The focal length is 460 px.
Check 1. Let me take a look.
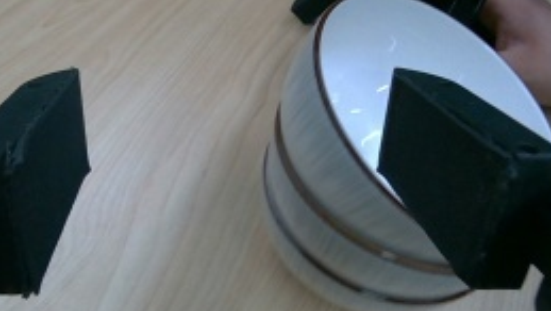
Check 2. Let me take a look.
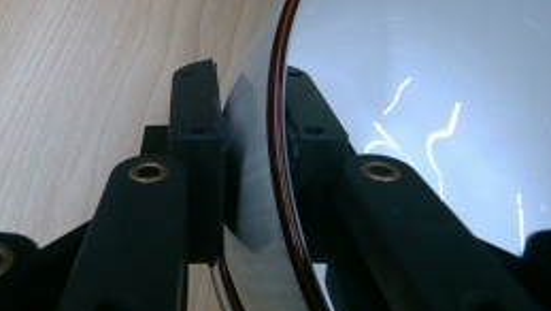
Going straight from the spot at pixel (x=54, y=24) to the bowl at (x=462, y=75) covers 18.5 cm.
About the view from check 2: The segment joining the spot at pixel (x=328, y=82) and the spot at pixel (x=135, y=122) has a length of 9.2 cm.
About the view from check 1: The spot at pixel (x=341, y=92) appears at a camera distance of 18.5 cm.
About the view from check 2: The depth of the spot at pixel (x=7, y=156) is 19.2 cm.
